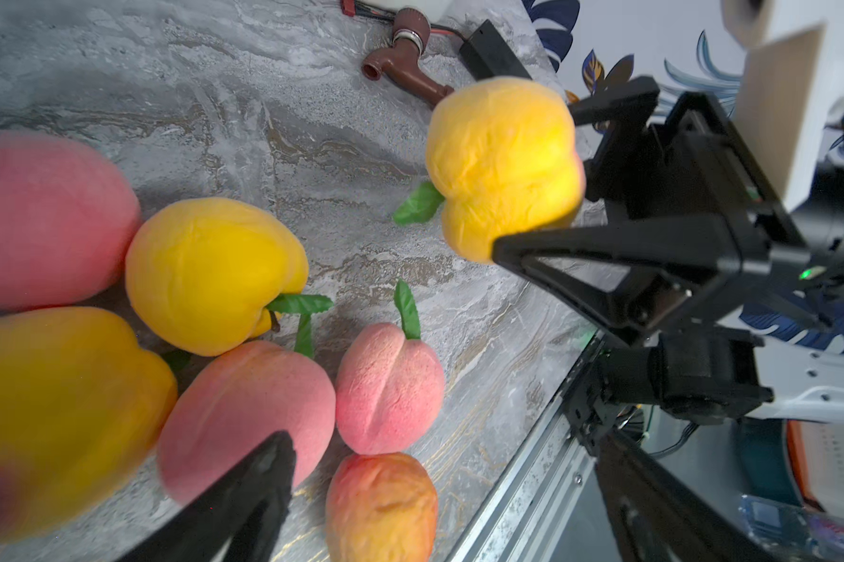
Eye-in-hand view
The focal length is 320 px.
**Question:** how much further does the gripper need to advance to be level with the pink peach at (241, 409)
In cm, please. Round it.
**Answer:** approximately 4 centimetres

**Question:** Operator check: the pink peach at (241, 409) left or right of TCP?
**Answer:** left

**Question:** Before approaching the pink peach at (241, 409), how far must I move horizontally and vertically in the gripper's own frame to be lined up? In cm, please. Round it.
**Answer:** 10 centimetres left and 3 centimetres down

